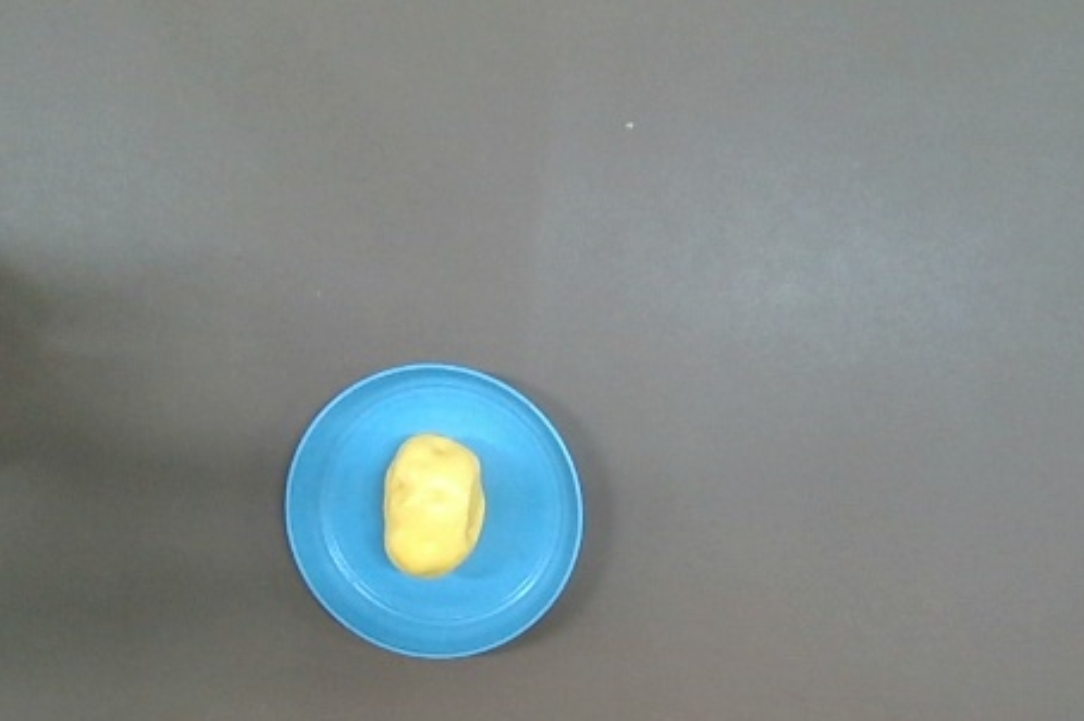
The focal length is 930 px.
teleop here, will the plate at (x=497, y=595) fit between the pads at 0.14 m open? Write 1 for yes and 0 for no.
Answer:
0
